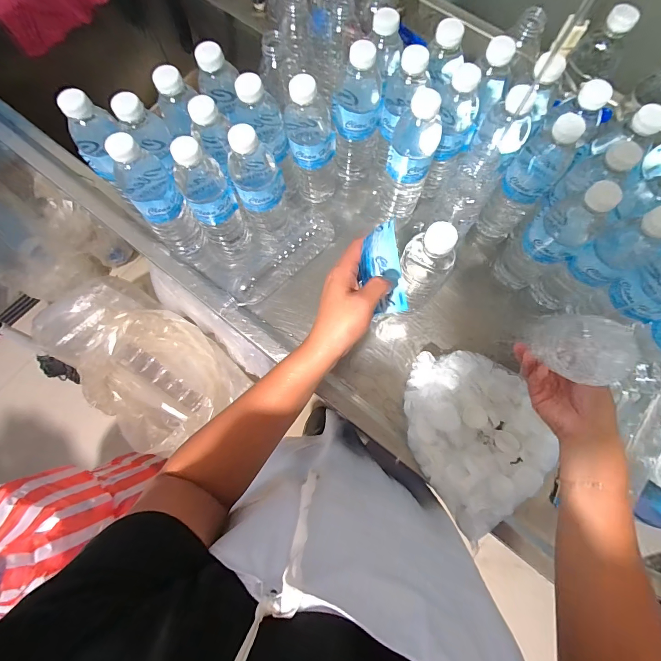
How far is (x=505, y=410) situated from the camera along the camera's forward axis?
473 millimetres

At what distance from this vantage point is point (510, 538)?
0.500 meters

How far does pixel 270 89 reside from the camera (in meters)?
0.436

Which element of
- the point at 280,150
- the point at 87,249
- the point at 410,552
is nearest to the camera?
the point at 410,552

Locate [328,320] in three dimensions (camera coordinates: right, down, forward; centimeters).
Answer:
(-0.2, -1.0, 32.3)

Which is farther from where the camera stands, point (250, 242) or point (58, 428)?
point (58, 428)

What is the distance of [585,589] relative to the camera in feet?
1.041

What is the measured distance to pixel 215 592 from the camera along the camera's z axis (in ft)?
0.627

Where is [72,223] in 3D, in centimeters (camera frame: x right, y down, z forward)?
(-85.8, -35.5, 112.6)

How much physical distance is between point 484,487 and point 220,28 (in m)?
0.995

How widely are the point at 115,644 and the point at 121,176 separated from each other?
1.401 ft

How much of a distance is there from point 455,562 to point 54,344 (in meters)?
1.158

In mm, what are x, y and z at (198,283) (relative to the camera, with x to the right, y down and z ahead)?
(-210, -74, 537)

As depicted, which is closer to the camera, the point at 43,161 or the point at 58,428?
the point at 43,161

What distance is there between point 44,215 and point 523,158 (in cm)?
141.9

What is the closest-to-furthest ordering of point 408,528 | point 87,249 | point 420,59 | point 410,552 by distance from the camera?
point 410,552, point 408,528, point 420,59, point 87,249

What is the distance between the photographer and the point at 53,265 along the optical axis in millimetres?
1215

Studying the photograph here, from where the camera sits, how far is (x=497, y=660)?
212mm

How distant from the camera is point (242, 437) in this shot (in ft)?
1.100

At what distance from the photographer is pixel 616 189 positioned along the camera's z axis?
345 millimetres

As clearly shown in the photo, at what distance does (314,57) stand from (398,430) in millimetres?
544

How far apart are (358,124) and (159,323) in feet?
2.741
